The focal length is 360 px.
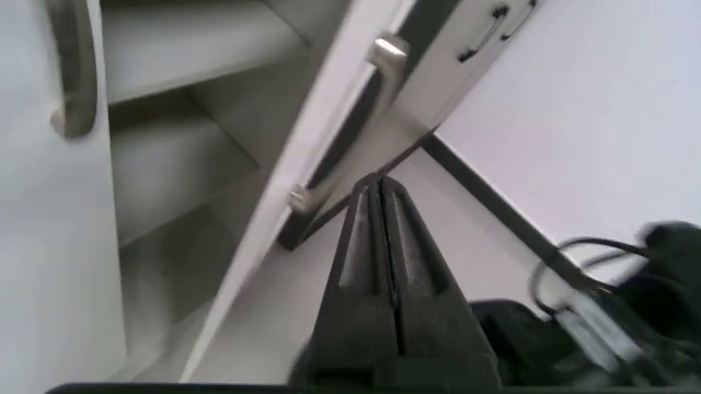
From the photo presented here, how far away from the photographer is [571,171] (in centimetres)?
113.1

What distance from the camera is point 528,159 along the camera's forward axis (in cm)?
120.3

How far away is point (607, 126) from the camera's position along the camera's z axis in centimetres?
109.3

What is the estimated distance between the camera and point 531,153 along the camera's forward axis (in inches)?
47.42

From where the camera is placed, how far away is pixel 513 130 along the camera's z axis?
1.198m
